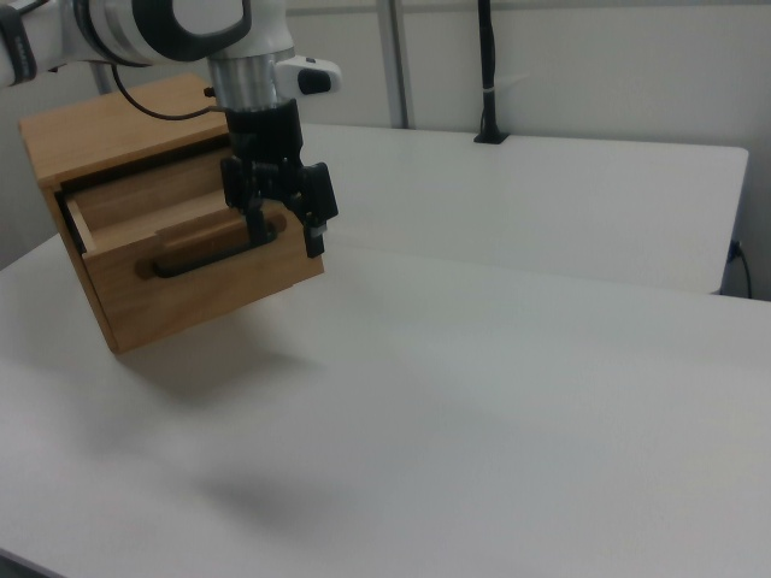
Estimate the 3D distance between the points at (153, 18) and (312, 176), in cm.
21.1
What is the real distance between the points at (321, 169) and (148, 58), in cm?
19.5
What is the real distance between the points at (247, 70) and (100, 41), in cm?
13.3
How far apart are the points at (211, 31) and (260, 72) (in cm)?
7.8
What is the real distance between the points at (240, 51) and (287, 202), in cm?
16.0
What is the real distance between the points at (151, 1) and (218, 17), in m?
0.059
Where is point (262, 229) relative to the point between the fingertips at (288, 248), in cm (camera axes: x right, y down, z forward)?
-3.4, -2.4, 2.1
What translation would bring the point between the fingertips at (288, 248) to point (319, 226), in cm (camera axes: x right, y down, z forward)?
4.0, -2.1, -4.8
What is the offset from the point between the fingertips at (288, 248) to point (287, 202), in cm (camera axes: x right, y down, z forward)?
0.7, -4.5, -5.9
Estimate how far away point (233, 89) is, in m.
0.715
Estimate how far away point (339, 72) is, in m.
0.732
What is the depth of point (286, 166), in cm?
76.1
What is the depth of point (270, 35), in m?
0.704
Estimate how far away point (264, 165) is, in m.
0.780
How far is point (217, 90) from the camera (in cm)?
73.0
